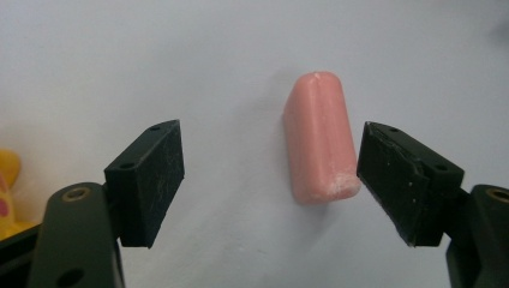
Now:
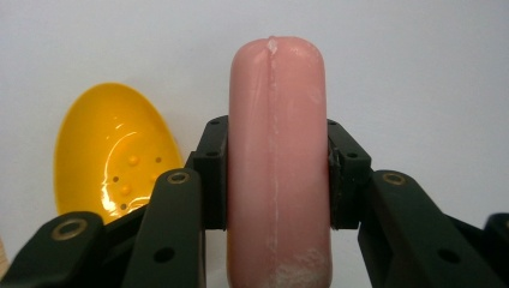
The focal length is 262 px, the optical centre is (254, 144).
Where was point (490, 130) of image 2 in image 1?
[380, 88]
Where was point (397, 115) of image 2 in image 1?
[281, 87]
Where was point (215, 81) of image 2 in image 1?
[70, 79]
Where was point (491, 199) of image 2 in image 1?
hidden
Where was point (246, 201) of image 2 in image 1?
moved
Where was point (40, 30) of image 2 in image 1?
out of view
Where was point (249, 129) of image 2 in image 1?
moved
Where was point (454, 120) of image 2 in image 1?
[342, 84]
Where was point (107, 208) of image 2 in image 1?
out of view
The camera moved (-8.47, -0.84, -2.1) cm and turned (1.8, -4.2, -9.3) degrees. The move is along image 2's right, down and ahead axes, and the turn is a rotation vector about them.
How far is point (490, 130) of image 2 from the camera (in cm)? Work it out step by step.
Same point in image 1: (380, 88)
Lens distortion: small
Corrected for the turn = (380, 88) rotated by (-1.8, 4.2, 9.3) degrees = (411, 118)
Disparity in x = 411 - 490 = -79 px
Pixels from centre = 411 - 254 = 157 px
Depth = (focal length * move right - pixels from centre * move ahead) / disparity = (262 * (-8.47) - 157 * (-2.1)) / (-79) = (-2219.14 - (-329.7)) / (-79) = -1889.44 / (-79) = 23.9 cm
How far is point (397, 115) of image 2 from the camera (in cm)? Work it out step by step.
Same point in image 1: (281, 87)
Lens distortion: small
Corrected for the turn = (281, 87) rotated by (-1.8, 4.2, 9.3) degrees = (309, 102)
Disparity in x = 309 - 397 = -88 px
Pixels from centre = 309 - 254 = 55 px
Depth = (focal length * move right - pixels from centre * move ahead) / disparity = (262 * (-8.47) - 55 * (-2.1)) / (-88) = (-2219.14 - (-115.5)) / (-88) = -2103.64 / (-88) = 23.9 cm
